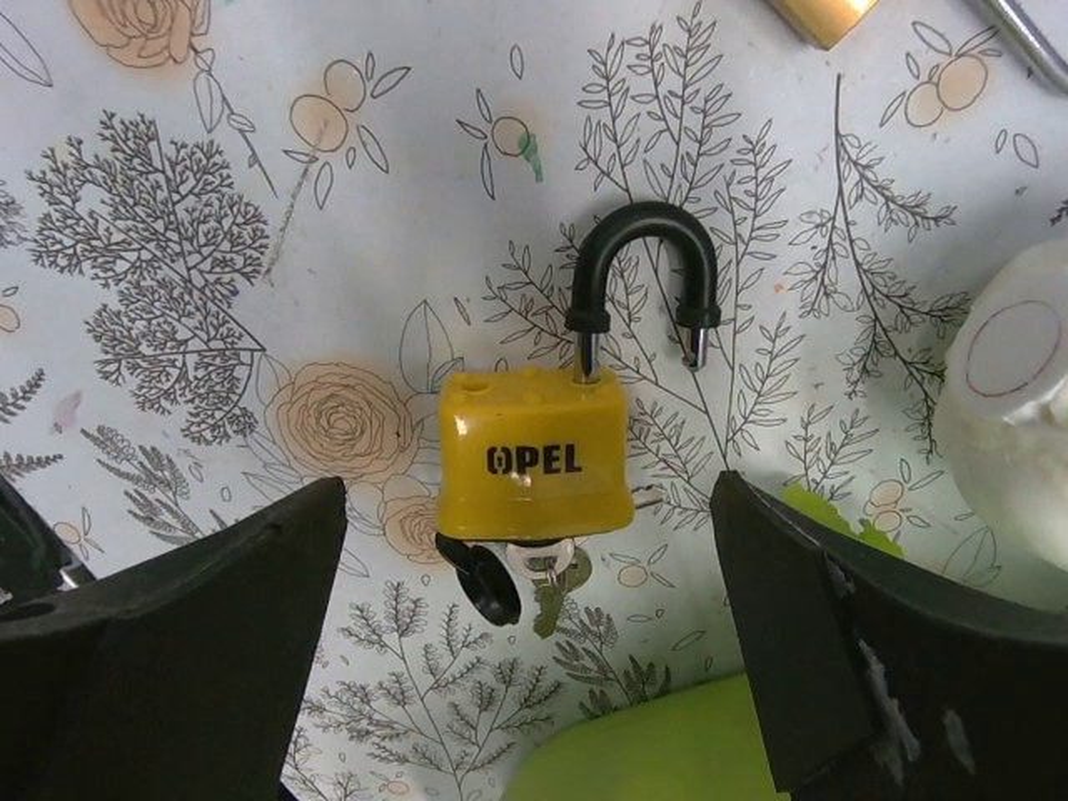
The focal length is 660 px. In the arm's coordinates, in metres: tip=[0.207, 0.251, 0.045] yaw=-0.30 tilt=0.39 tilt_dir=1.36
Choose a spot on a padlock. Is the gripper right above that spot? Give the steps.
Padlock: pixel (531, 434)
Spot straight below the gripper: (529, 485)
Offset right in the picture ≈ 0.001 m
Offset up in the picture ≈ 0.012 m
Picture right, in the arm's axes = (cos(yaw), sin(yaw)) = (cos(-0.30), sin(-0.30)) = (0.955, -0.296)
Picture up, in the arm's axes = (-sin(yaw), cos(yaw)) = (0.296, 0.955)
Move = offset right × picture right + offset up × picture up = 0.001 × (0.955, -0.296) + 0.012 × (0.296, 0.955) = (0.005, 0.011) m
Goal = tip + move = (0.207, 0.251) + (0.005, 0.011) = (0.212, 0.262) m
Distance to move = √(0.005² + 0.011²) = 0.012 m
Lined up (within 0.02 m)? 0.012 < 0.02, so yes
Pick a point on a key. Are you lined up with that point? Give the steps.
Key: pixel (551, 596)
Spot straight below the gripper: (529, 485)
Offset right in the picture ≈ 0.006 m
Offset up in the picture ≈ -0.061 m
Picture right, in the arm's axes = (cos(yaw), sin(yaw)) = (cos(-0.30), sin(-0.30)) = (0.955, -0.296)
Picture up, in the arm's axes = (-sin(yaw), cos(yaw)) = (0.296, 0.955)
Move = offset right × picture right + offset up × picture up = 0.006 × (0.955, -0.296) + (-0.061) × (0.296, 0.955) = (-0.012, -0.060) m
Goal = tip + move = (0.207, 0.251) + (-0.012, -0.060) = (0.195, 0.191) m
Distance to move = √((-0.012)² + (-0.060)²) = 0.061 m
Lined up (within 0.02 m)? 0.061 ≥ 0.02, so no
